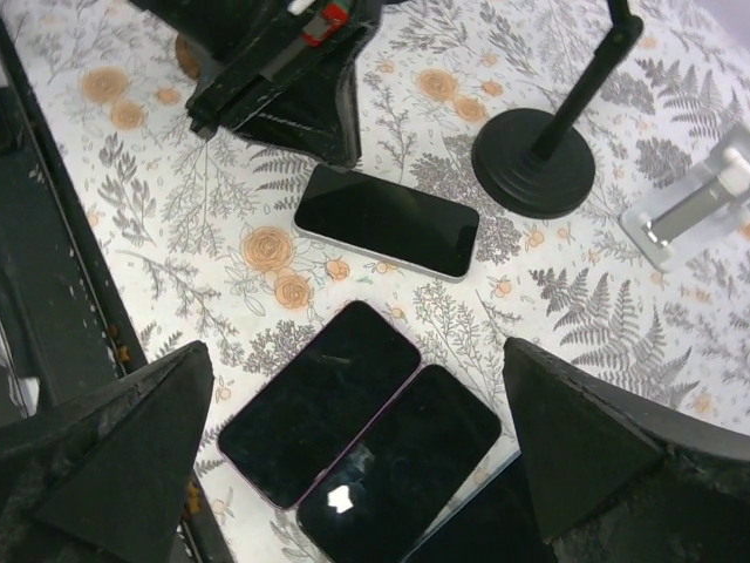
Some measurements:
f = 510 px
To centre the wooden disc at (181,58) in a zoomed-in view, which direction should the view window pan, left or right? left
Would a gripper nudging the wooden disc at (181,58) straight to the image's vertical midline push it right or left? right
Rotate the picture 90 degrees clockwise: which edge, top or bottom, is the phone stand at (532,155) now closer to? bottom
In top-left-origin pixel coordinates, is the y of the wooden disc at (181,58) minus the y of the dark phone at (287,436) negative or positive? negative
